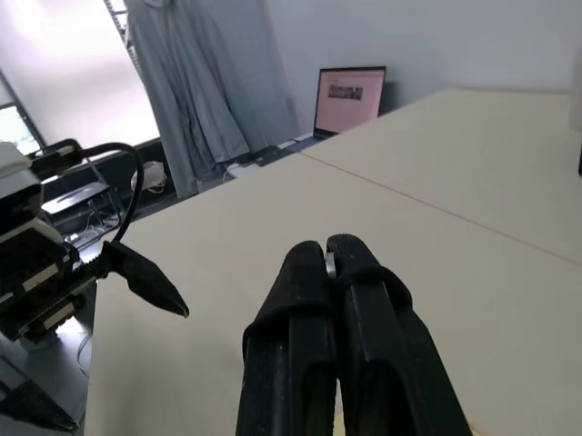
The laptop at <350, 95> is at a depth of 101.0 cm.
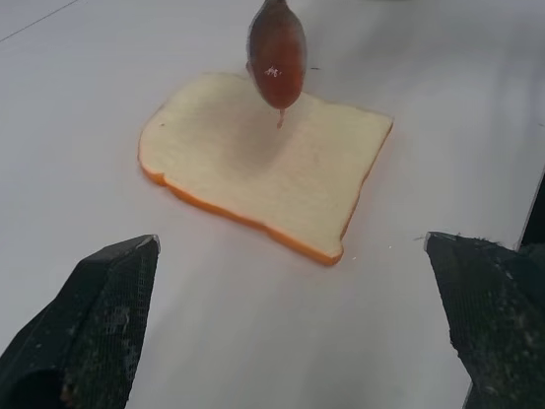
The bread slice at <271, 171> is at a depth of 21.8 cm.
